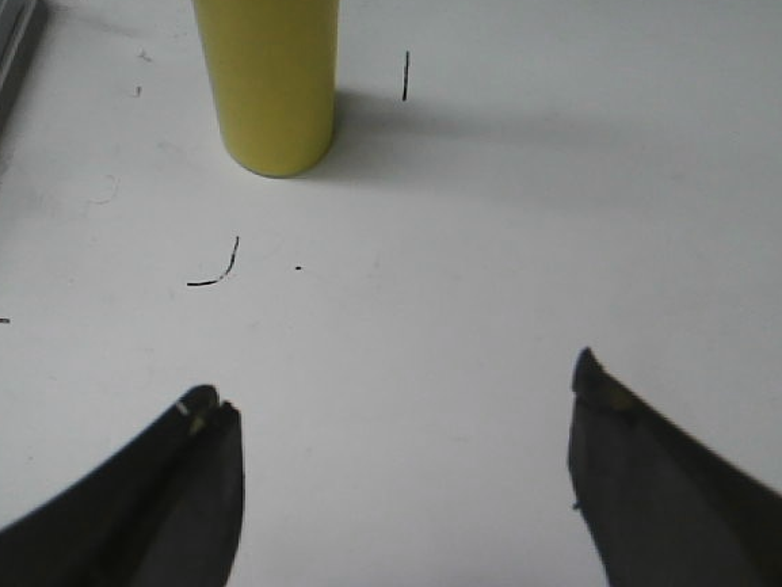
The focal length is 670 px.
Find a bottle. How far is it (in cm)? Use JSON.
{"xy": [263, 58], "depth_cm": 28.7}
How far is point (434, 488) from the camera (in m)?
0.314
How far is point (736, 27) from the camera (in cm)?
46.5
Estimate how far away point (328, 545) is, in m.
0.299
